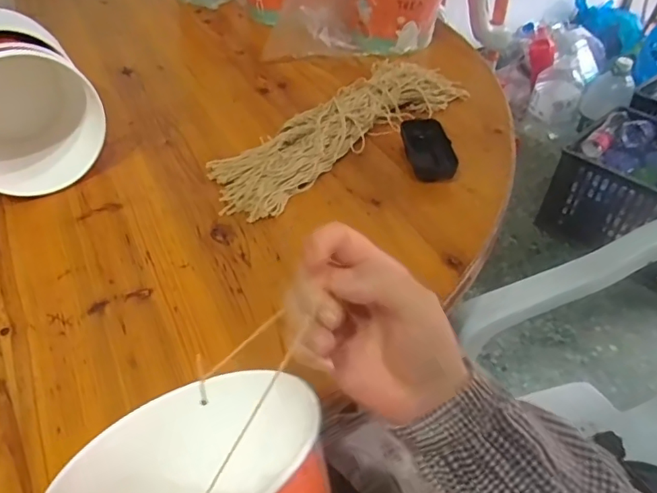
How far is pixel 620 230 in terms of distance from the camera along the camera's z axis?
1520 mm

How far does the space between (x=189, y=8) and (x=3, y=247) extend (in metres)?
0.67

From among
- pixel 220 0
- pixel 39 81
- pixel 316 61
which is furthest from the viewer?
pixel 220 0

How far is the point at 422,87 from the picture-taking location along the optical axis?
74.1cm

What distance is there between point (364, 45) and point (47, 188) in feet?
1.77

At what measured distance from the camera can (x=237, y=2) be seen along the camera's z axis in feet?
3.48

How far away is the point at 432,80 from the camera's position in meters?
0.75

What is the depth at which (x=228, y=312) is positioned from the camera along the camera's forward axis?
19.27 inches

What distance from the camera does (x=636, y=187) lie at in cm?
139.1

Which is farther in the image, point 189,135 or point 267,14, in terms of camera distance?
point 267,14

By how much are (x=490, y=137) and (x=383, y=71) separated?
18.4cm

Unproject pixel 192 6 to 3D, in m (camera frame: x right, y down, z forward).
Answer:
(-0.269, -0.472, 1.023)

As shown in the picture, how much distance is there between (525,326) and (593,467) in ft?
3.98

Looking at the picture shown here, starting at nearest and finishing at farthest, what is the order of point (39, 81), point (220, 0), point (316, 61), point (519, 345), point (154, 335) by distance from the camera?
point (154, 335), point (39, 81), point (316, 61), point (220, 0), point (519, 345)

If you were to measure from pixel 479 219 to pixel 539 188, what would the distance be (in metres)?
1.30

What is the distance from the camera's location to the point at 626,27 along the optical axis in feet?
7.14

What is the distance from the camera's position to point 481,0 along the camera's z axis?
155.4cm

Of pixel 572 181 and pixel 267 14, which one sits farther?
pixel 572 181

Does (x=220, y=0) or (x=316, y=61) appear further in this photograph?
(x=220, y=0)

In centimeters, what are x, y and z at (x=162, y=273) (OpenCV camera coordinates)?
(-16.9, 2.7, 52.4)

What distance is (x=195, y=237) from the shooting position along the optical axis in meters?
0.56

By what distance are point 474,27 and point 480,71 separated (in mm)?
907

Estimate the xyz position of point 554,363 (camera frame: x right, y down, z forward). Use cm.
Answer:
(55.9, 29.2, 136.7)
